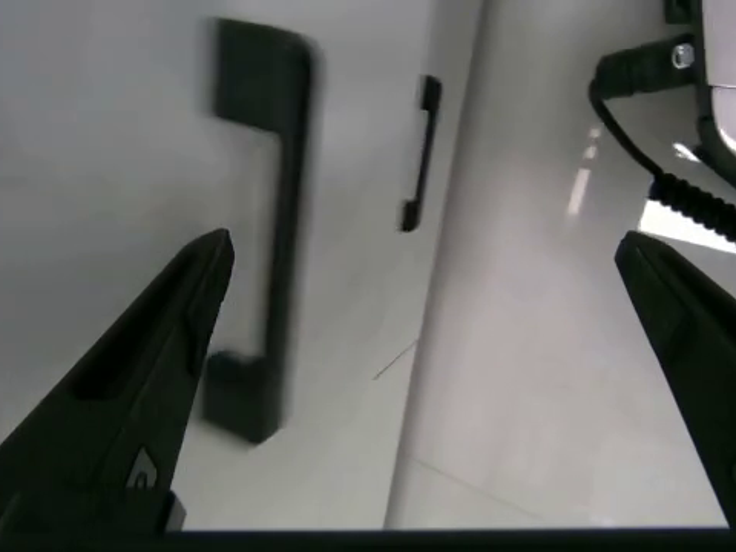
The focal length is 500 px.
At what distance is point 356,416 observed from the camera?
14.14 inches

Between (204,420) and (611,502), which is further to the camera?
(611,502)

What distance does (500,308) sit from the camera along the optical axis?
0.55 meters

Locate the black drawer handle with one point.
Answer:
(285, 246)

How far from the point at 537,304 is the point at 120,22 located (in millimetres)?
465

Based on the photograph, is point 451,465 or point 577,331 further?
point 451,465

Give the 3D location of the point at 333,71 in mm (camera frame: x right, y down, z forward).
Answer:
(-15, -94, 235)

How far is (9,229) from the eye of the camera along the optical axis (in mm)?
145

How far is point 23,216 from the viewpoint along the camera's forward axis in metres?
0.15

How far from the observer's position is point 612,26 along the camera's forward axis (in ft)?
1.43

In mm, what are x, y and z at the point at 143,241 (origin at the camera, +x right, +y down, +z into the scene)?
(-77, -12, 179)

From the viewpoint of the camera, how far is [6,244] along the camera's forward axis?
145mm

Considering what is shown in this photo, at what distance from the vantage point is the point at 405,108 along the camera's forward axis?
29.3 centimetres

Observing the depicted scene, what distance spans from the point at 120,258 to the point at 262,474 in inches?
6.31

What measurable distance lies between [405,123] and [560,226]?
0.27 m

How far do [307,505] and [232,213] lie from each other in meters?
0.22

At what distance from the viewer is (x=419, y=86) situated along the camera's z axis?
30.0cm

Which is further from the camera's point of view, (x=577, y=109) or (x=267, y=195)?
(x=577, y=109)
